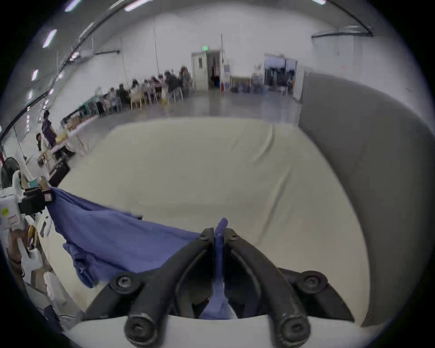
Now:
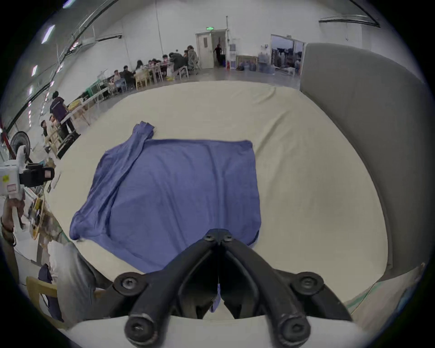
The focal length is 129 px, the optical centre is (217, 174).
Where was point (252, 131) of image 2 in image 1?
[249, 218]
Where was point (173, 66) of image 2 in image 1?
[168, 87]
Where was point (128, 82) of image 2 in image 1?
[123, 102]
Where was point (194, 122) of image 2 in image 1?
[185, 199]
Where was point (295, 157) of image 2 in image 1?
[292, 252]
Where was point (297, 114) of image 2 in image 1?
[299, 174]
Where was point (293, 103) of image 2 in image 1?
[294, 153]
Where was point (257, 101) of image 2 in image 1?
[255, 158]
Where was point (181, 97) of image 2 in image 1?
[170, 145]
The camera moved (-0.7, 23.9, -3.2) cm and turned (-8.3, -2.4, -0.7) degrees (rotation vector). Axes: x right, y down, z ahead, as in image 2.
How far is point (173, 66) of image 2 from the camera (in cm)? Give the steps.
Same point in image 1: (168, 87)
Lens distortion: too large to triangulate
Depth by eye ≈ 319.6 cm
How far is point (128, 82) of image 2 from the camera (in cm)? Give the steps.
Same point in image 1: (123, 102)
Lens distortion: too large to triangulate
Depth by eye ≈ 358.3 cm
